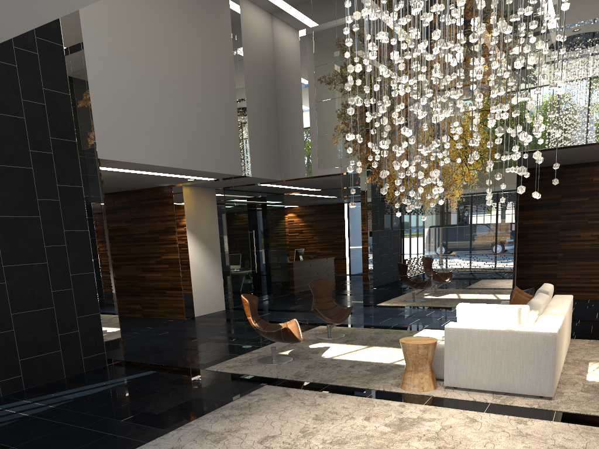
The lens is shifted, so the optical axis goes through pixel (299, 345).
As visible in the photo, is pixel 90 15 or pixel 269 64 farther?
pixel 269 64

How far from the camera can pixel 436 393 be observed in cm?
513

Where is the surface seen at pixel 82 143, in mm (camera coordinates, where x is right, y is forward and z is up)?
(-2822, 6567, 2633)

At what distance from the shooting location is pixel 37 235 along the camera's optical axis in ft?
20.1

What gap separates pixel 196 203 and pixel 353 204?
848 centimetres

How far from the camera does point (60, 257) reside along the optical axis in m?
6.40

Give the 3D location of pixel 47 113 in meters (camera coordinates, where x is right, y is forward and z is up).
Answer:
(-3.06, 6.14, 2.83)

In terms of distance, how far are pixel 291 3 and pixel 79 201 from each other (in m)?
6.09

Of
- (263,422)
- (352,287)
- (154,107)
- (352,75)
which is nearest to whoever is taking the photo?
(263,422)

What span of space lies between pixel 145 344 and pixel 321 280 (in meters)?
3.12

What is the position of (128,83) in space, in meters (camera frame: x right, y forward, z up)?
(-2.41, 7.13, 3.71)

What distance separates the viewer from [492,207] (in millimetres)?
8628

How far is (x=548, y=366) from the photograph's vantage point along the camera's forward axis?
4.70 meters

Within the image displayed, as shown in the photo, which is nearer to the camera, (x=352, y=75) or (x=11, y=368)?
(x=11, y=368)

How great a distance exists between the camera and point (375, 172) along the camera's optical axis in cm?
859

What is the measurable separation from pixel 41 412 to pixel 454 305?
7025mm

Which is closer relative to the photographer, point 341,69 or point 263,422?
point 263,422

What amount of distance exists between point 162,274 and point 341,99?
514 centimetres

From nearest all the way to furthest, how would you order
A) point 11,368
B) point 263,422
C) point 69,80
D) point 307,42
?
point 263,422 → point 11,368 → point 69,80 → point 307,42

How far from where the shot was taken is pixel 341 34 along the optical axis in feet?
27.6

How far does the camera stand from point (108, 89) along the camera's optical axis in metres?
6.85

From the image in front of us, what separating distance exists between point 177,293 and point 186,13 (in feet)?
16.9

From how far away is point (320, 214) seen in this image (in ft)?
65.4
